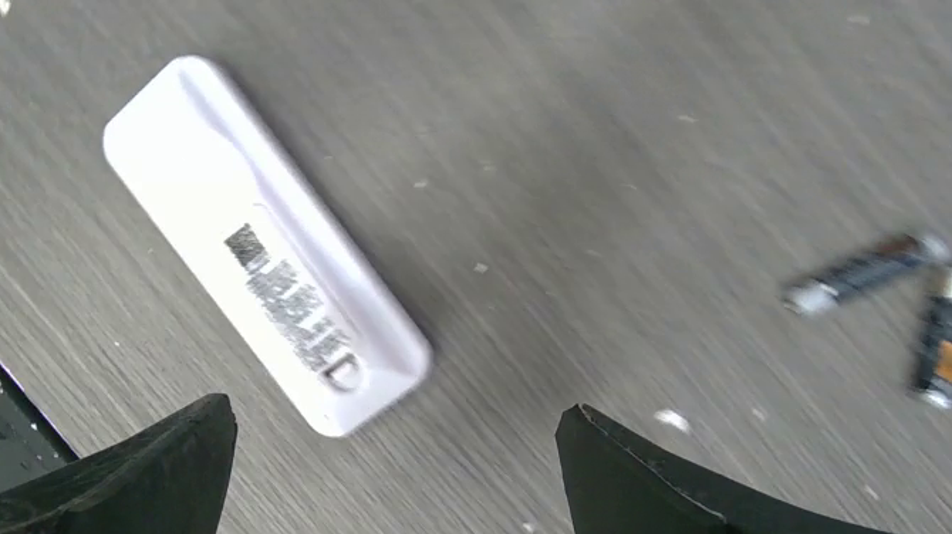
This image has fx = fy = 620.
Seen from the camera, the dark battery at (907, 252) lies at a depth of 181 mm.
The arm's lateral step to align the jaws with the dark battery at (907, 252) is 152 mm right.
